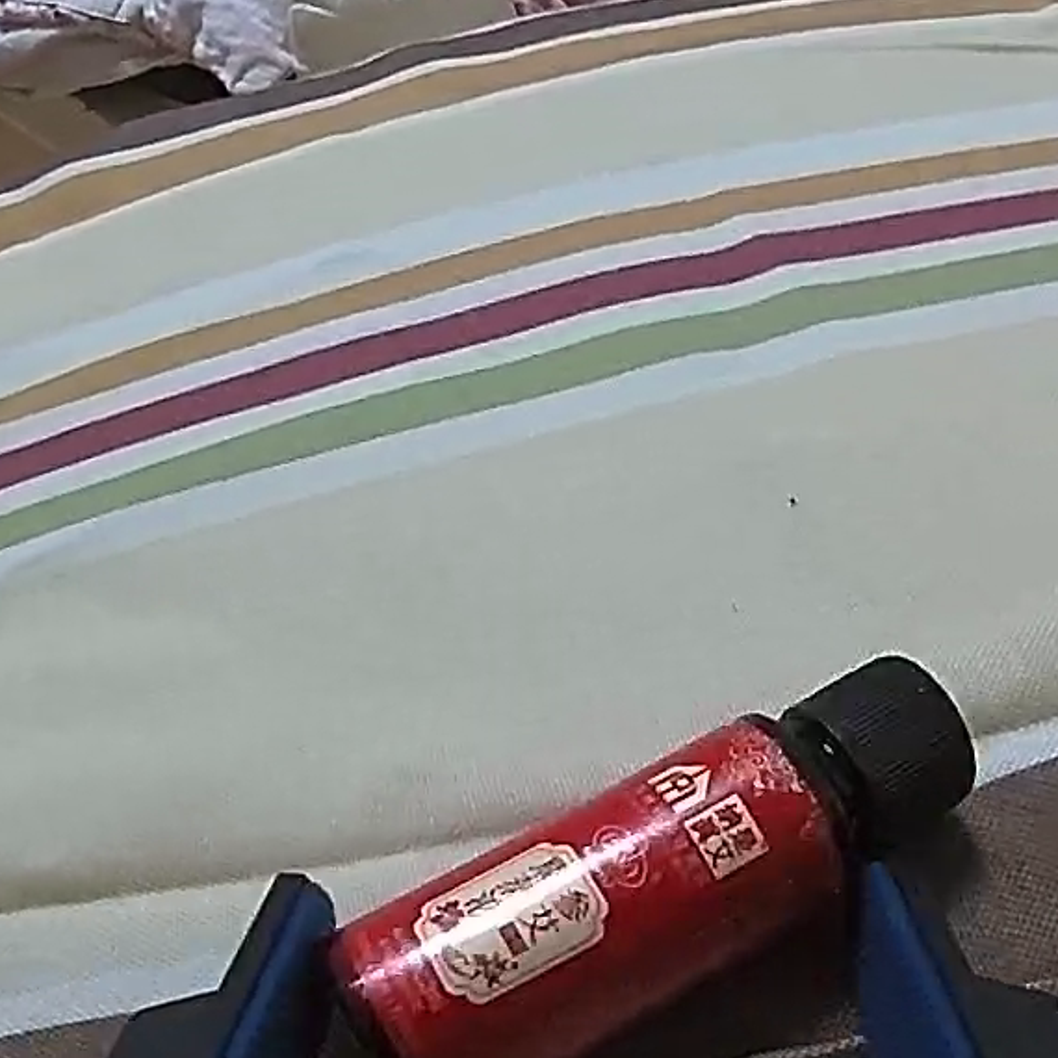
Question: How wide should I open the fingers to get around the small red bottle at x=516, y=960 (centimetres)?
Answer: 2.1 cm

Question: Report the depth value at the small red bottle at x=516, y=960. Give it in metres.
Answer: 0.104 m

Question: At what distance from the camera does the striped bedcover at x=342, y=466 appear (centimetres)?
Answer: 18.5 cm

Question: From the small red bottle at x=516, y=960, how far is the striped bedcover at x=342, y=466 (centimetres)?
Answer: 10.4 cm

